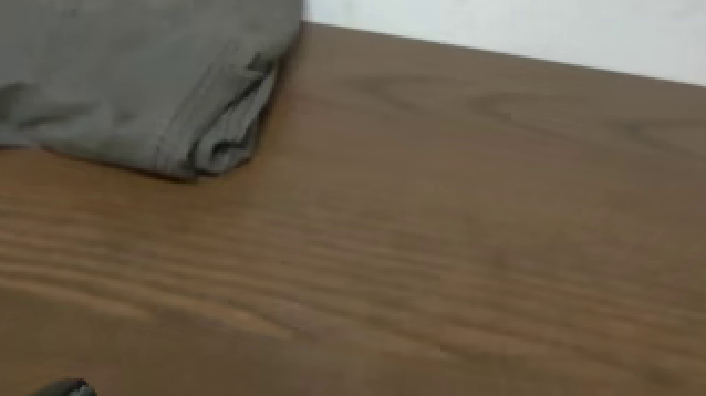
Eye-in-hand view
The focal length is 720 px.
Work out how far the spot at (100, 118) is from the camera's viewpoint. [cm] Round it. Estimated at 39 cm.
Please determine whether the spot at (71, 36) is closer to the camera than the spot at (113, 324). no
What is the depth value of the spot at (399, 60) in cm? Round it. Estimated at 56 cm.
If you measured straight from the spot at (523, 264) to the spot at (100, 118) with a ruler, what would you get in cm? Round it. I'd say 23 cm.
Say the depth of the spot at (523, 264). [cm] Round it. It's 38 cm away.
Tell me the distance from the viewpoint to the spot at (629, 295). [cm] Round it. 36 cm from the camera.
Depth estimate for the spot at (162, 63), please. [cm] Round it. The camera is 43 cm from the spot at (162, 63).
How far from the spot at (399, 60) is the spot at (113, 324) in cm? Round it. approx 32 cm
